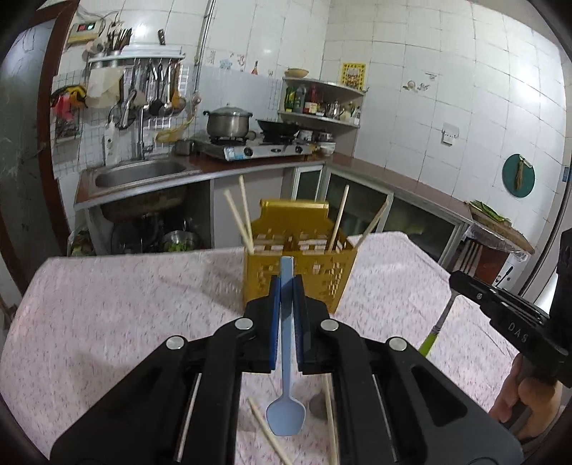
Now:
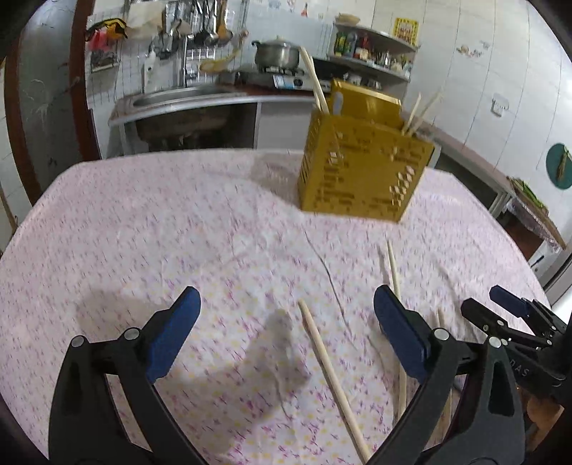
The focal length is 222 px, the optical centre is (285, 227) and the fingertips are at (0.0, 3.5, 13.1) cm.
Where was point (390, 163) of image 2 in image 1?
[315, 276]
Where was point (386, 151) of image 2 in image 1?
[310, 269]
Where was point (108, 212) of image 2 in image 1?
[91, 324]
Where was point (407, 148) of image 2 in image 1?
[330, 261]
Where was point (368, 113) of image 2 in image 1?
[295, 226]
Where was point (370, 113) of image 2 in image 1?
[297, 225]
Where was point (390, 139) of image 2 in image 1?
[312, 260]
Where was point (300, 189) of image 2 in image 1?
[244, 296]
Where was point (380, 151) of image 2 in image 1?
[305, 270]
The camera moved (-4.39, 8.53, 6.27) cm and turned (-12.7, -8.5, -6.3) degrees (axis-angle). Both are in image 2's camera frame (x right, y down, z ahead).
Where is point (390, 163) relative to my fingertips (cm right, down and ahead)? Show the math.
Same point in image 1: (315, 276)
Lens distortion: too large to triangulate
Depth by eye ≈ 23.7 cm
Right of the camera ≈ 12.6 cm
Down from the camera ≈ -7.8 cm
Offset = (right, down, depth) − fingertips = (12.6, -7.8, 23.7) − (0.0, 3.5, 13.1) = (12.6, -11.3, 10.6) cm
Would the fingertips close on that exact spot? no
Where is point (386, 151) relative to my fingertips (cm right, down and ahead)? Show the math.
Same point in image 1: (310, 269)
Lens distortion: too large to triangulate
Depth by eye ≈ 22.7 cm
Right of the camera ≈ 11.7 cm
Down from the camera ≈ -8.9 cm
Offset = (right, down, depth) − fingertips = (11.7, -8.9, 22.7) − (0.0, 3.5, 13.1) = (11.7, -12.4, 9.6) cm
Would the fingertips close on that exact spot? no
